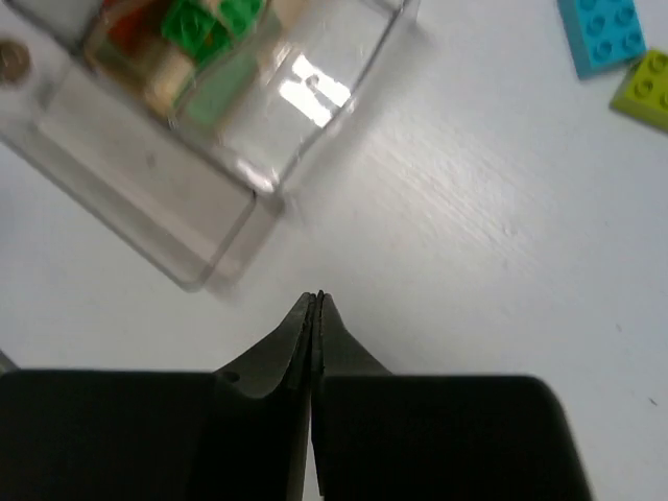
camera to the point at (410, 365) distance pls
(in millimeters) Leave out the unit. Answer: 290
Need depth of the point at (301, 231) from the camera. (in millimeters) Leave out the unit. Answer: 303
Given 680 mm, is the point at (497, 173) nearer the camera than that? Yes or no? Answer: yes
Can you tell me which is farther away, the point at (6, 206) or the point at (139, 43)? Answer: point at (6, 206)
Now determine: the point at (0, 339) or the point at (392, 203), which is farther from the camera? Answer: point at (0, 339)
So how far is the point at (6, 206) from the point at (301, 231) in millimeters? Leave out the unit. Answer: 263
